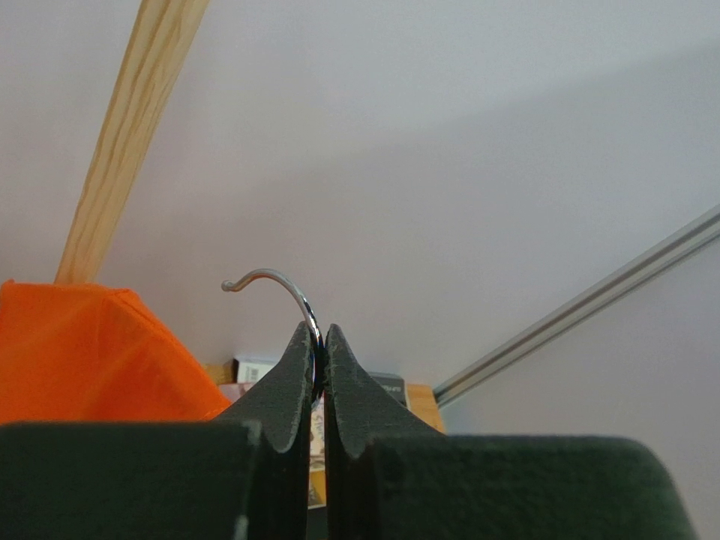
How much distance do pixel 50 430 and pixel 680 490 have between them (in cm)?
80.7

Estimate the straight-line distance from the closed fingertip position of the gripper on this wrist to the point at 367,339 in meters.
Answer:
0.594

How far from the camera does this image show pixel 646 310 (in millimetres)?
727

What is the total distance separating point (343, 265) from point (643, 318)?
46.0 cm

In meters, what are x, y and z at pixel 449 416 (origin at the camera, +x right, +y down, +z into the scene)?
(0.171, 0.283, 0.950)

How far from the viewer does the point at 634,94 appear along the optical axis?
47.2 cm

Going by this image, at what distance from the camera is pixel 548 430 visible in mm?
804

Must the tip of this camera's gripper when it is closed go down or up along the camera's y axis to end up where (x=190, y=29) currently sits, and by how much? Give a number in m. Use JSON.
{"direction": "up", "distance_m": 0.132}

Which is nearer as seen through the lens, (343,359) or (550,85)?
(343,359)

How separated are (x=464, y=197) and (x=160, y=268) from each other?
0.333 meters

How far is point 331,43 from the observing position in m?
0.358

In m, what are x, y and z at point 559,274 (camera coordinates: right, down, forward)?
(0.282, 0.006, 0.713)

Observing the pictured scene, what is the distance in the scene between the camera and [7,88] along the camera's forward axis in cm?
32.0

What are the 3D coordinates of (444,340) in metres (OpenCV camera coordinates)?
(0.135, 0.114, 0.802)

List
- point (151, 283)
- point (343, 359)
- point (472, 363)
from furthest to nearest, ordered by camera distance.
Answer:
1. point (472, 363)
2. point (151, 283)
3. point (343, 359)

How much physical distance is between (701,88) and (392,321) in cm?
43.5

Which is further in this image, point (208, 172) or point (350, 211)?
point (350, 211)

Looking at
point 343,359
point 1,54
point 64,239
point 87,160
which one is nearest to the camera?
point 343,359

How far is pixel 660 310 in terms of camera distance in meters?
0.713

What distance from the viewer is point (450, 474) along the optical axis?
32 millimetres

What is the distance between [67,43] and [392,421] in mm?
351

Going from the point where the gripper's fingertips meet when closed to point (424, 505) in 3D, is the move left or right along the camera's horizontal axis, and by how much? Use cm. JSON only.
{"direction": "right", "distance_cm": 1.6}

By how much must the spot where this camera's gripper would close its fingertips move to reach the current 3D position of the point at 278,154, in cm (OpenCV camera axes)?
(-6.0, -12.2, 27.6)

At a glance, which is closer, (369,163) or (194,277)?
(369,163)

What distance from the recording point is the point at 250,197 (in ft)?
1.498

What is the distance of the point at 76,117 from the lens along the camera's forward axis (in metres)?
0.350

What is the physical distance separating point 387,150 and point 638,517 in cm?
43.8
